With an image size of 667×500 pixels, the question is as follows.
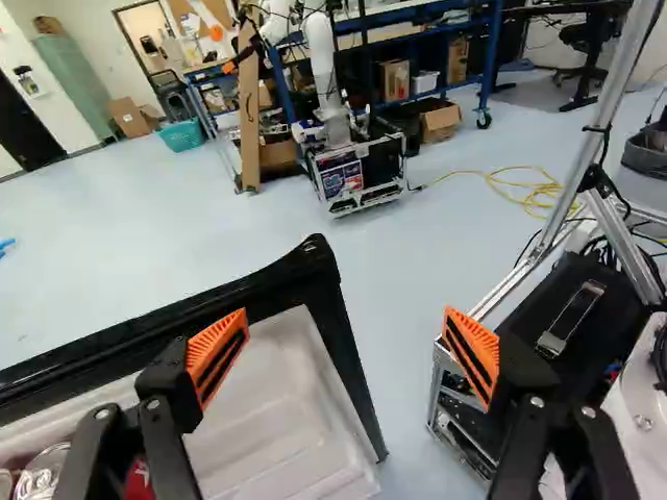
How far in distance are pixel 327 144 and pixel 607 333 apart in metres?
1.517

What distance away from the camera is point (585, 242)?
0.503 metres

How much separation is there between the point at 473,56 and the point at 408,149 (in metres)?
0.981

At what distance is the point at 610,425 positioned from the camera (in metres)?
0.094

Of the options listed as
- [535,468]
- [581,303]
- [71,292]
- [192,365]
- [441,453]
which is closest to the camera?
[535,468]

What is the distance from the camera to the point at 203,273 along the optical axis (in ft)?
4.958

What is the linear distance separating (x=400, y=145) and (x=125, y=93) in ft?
21.209

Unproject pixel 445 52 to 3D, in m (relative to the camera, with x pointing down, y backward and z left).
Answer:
(-1.676, -1.984, -0.826)

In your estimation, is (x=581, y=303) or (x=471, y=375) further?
(x=581, y=303)

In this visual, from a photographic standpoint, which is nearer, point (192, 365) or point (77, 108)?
point (192, 365)

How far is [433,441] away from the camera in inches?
28.99

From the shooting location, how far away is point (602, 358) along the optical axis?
355 mm

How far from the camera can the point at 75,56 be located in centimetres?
422.0

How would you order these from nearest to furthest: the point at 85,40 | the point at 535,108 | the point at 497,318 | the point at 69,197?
the point at 497,318 < the point at 535,108 < the point at 69,197 < the point at 85,40

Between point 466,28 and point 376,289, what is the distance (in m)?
2.294

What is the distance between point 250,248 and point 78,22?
20.764 feet

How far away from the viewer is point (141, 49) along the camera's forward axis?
474.4 centimetres

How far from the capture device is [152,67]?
195.44 inches

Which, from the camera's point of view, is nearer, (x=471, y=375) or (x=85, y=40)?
(x=471, y=375)

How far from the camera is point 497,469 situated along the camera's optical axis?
3.24 inches

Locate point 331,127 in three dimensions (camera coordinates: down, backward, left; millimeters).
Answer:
(-780, -1467, 67)

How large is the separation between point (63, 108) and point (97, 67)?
1.033 metres

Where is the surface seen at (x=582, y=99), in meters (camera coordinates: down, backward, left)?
(-1.567, -2.349, -2.331)
